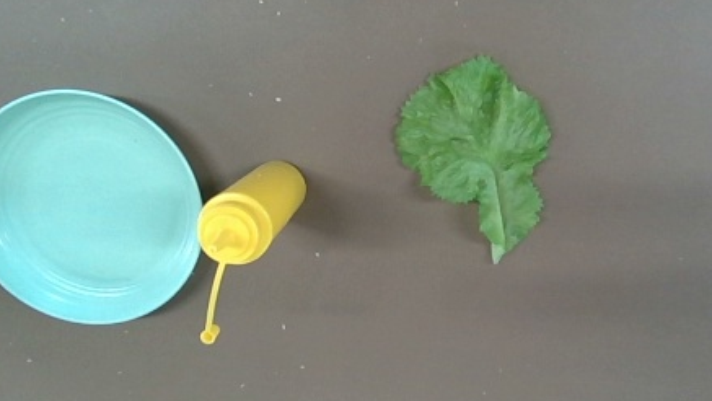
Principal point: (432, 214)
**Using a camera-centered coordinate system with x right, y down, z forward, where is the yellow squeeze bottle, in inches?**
(-4.6, 0.1, 15.2)

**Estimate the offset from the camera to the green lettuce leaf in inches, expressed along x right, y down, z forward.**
(1.3, -2.6, 20.4)

